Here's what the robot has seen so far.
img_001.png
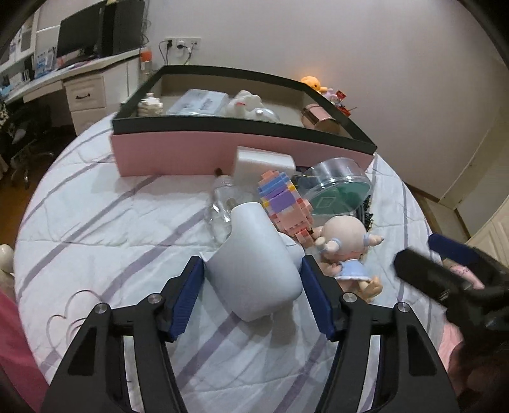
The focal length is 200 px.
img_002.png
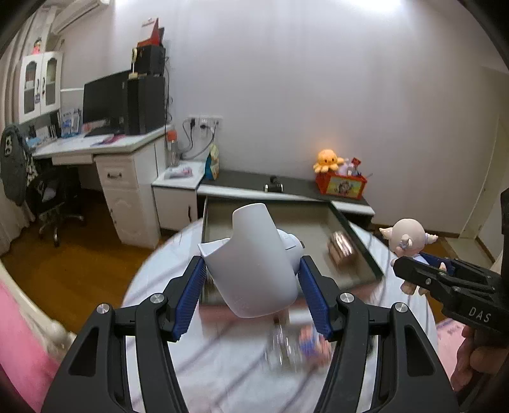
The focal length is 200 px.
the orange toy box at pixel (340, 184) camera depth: 1216 mm.
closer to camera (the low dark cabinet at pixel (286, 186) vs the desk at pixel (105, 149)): The desk.
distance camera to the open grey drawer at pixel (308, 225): 430 mm.
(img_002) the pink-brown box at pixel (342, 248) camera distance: 320 mm.
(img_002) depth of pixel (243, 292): 92 mm.
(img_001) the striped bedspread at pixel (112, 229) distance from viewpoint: 120 mm.
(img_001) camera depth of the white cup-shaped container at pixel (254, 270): 92 mm.
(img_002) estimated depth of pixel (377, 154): 1280 mm.
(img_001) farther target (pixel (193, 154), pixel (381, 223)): Pixel (381, 223).
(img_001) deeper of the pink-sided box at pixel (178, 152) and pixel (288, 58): Pixel (288, 58).
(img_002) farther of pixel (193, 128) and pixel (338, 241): Pixel (193, 128).
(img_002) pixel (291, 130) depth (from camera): 1257 mm.
